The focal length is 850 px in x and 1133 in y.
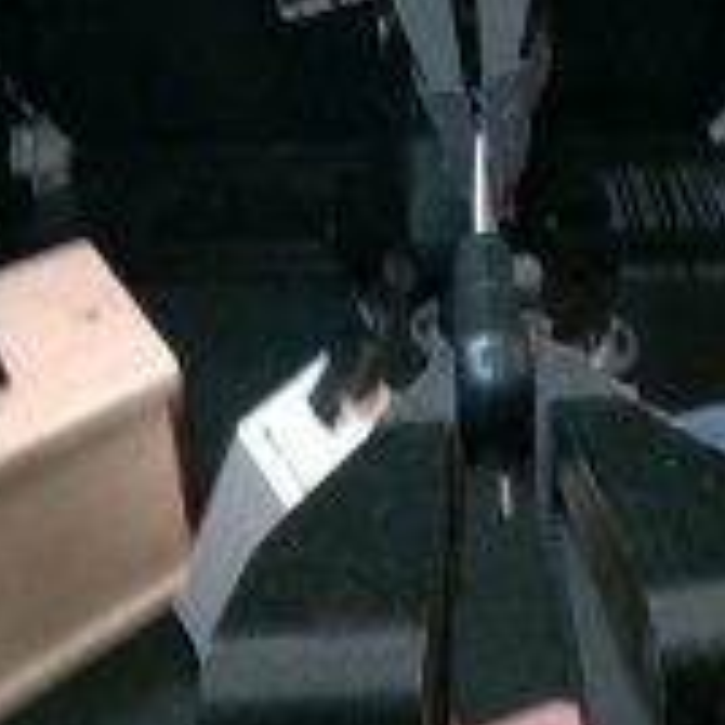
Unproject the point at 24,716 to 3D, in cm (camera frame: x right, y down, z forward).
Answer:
(-15.8, 12.5, 43.2)

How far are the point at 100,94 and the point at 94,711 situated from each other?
58.0 cm

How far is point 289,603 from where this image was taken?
3.21 inches

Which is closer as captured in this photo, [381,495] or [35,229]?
[381,495]

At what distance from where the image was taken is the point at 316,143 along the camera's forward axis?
866 millimetres

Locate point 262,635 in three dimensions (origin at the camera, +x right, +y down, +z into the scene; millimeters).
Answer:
(-9, 18, 78)

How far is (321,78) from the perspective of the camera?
0.839 metres

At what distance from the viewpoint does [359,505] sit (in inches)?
3.81

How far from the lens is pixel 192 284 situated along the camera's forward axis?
2.289ft

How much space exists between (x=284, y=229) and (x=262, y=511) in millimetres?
415

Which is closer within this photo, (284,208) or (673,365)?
(673,365)

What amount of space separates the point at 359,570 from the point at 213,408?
0.507m

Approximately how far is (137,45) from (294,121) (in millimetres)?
165

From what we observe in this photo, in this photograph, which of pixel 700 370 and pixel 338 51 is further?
pixel 338 51

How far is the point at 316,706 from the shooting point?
74mm

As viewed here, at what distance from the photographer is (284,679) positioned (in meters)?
0.075

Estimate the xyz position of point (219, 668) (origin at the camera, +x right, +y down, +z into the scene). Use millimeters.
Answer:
(-12, 19, 76)

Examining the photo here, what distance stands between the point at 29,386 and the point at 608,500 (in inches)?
14.75

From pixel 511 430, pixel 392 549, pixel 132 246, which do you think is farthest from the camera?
pixel 132 246

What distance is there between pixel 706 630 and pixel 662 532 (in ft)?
0.041

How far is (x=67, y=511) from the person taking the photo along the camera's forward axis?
16.64 inches

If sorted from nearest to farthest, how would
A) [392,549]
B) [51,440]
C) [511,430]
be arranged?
[392,549]
[511,430]
[51,440]

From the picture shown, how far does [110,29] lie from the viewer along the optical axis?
85.5 cm
